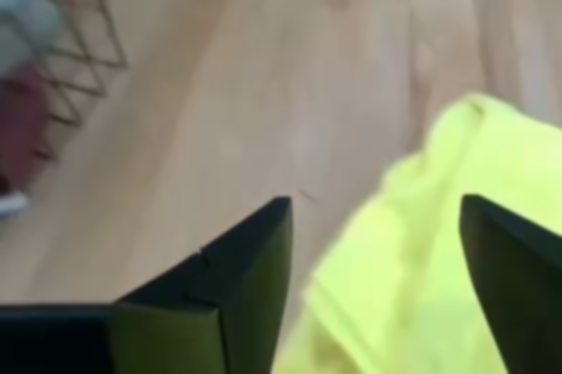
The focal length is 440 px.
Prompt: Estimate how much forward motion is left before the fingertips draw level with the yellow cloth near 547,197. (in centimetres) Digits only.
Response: 6.0

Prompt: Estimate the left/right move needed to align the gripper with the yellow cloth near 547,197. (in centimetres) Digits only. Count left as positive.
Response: -7.6

